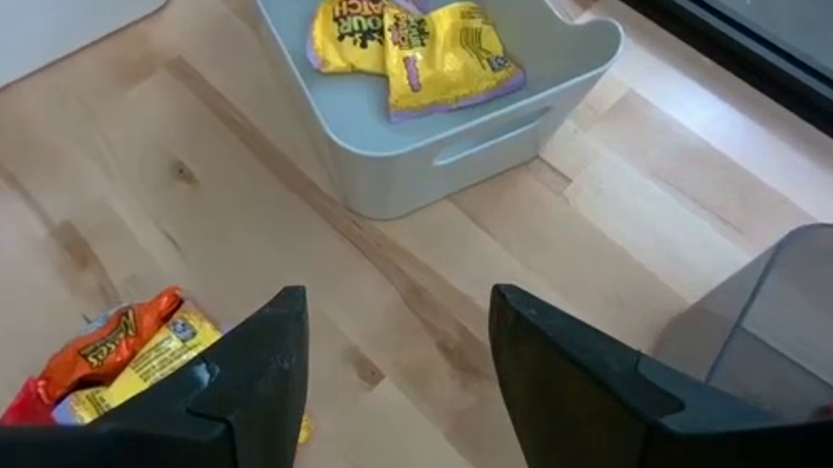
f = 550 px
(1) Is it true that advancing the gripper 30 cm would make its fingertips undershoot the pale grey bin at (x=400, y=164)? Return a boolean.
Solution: false
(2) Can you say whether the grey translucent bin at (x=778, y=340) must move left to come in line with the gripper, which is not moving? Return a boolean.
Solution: true
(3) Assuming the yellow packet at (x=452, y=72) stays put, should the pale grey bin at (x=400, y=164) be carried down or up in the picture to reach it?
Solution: up
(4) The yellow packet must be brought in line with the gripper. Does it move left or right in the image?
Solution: left
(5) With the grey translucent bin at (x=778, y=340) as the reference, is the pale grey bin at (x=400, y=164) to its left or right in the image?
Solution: left
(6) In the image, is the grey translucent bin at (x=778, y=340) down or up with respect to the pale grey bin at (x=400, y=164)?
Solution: down
